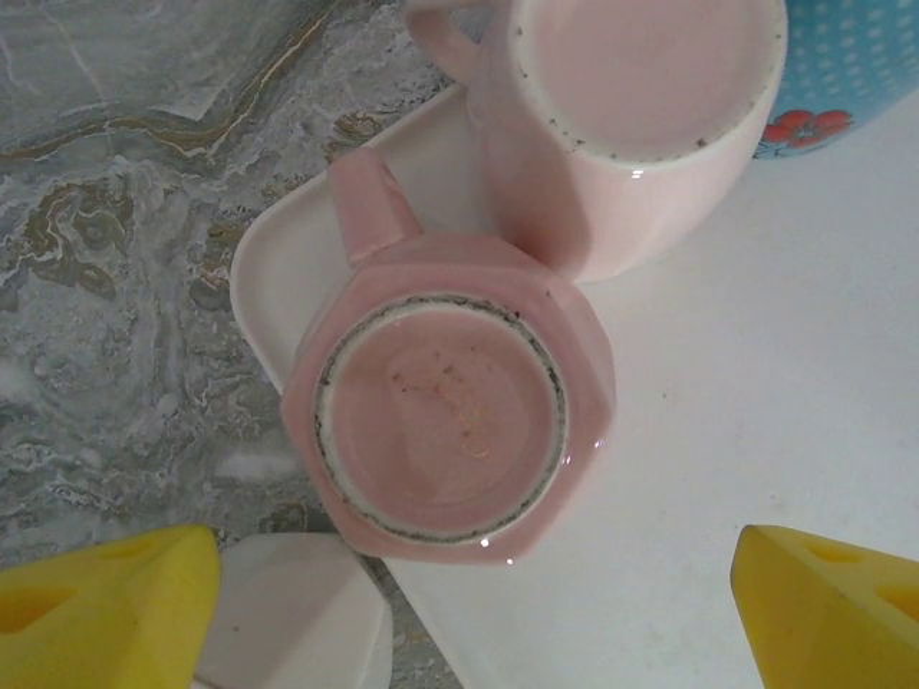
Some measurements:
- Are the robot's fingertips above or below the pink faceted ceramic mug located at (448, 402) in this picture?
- Below.
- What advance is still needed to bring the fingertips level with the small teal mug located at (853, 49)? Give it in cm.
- 8.8 centimeters.
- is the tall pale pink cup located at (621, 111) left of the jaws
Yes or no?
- No.
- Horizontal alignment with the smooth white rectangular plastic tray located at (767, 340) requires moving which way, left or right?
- Right.
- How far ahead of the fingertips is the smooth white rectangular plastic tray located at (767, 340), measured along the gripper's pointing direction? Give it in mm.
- 120 millimeters.
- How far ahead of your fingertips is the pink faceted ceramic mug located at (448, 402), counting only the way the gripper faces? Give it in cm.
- 2.2 centimeters.
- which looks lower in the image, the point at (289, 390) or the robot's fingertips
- The robot's fingertips.
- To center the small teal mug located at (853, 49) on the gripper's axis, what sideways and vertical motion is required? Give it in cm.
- Right 9.3 centimeters, up 7.8 centimeters.
